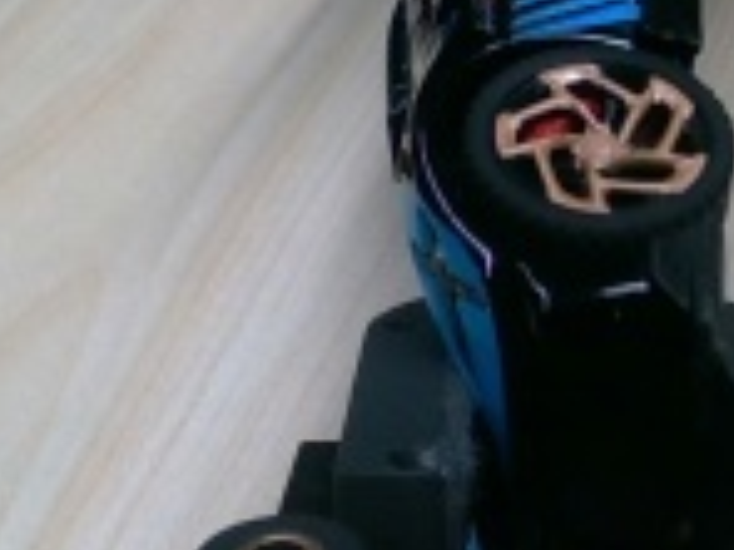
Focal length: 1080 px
### Distance of the point at column 136, row 388 relative to the point at column 81, row 161?
A) 5.1 cm B) 1.3 cm C) 2.6 cm D) 9.9 cm
A) 5.1 cm

### I want to know how far the point at column 543, row 443 is from the point at column 409, row 527.
A) 2.9 cm B) 1.5 cm
B) 1.5 cm

### Report the depth value at the point at column 543, row 443.
A) 8.3 cm B) 4.8 cm C) 14.1 cm
A) 8.3 cm

### From the camera, how far is the point at column 513, row 270?
A) 13.1 cm B) 7.9 cm
B) 7.9 cm

### Distance of the point at column 136, row 388 from camera < 39 cm?
A) Yes B) No
A) Yes

